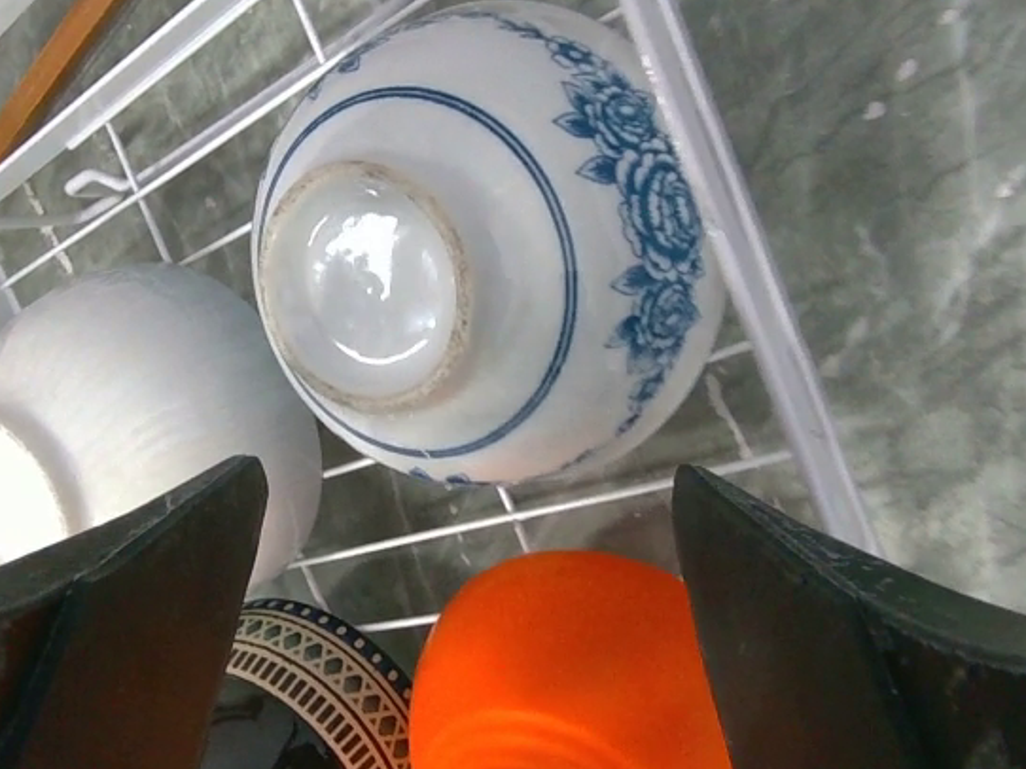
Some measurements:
Q: How wide is the blue-patterned white bowl @ 495,264, so I know how far to open the claw? A rough figure will do.
A: Roughly 0.09 m.
Q: Can you tell how far the plain white bowl @ 135,396 is from the camera? A rough figure will do.
A: 0.19 m.
Q: Which is the more distant of the blue-patterned white bowl @ 495,264 and the orange bowl @ 580,680?
A: The orange bowl is more distant.
